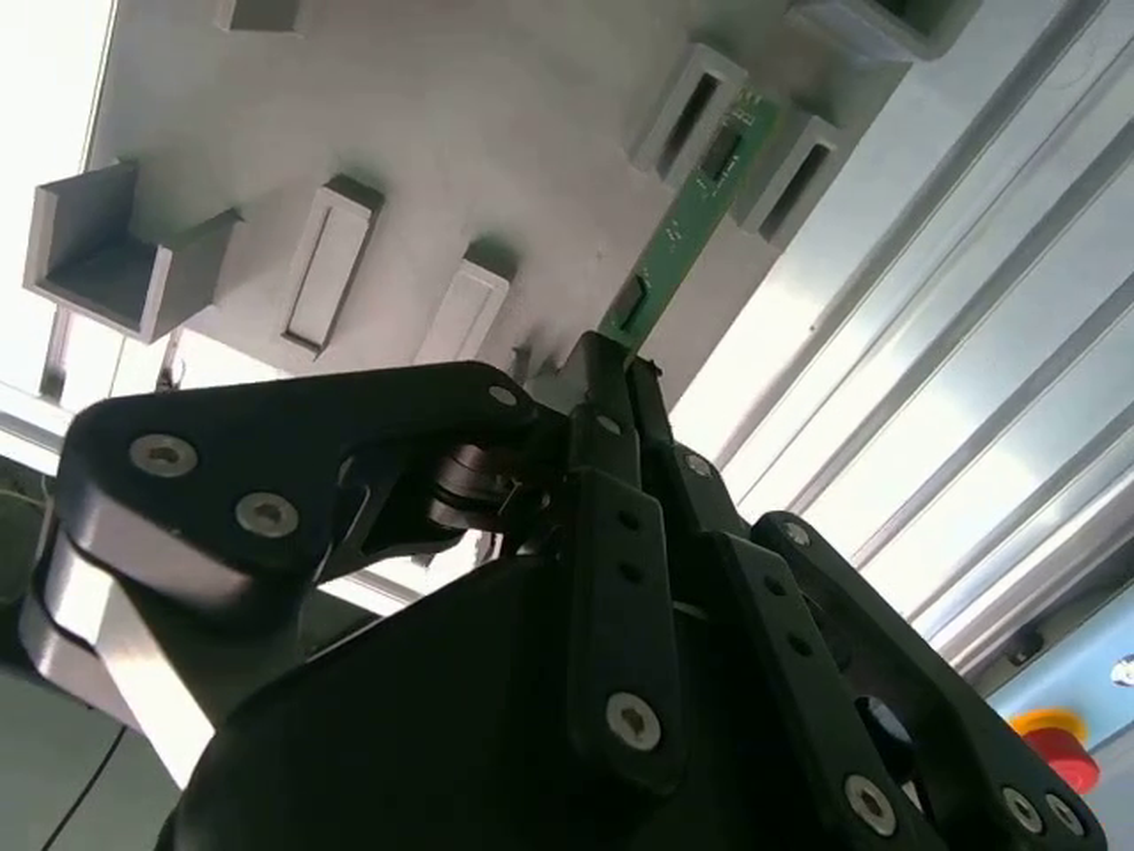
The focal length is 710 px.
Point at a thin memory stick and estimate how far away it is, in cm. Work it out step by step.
Location: (693, 224)
Endpoints: (618, 341), (764, 100)
Size in pixels = √((764 − 618)² + (341 − 100)²) = 282 px
Actual size ≈ 6.2 cm
Distance = focal length × actual size ÷ size in pixels = 710 × 6.2 ÷ 282 = 15.6 cm
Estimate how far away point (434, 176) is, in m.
0.217
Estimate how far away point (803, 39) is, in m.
0.195
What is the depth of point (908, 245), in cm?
22.9
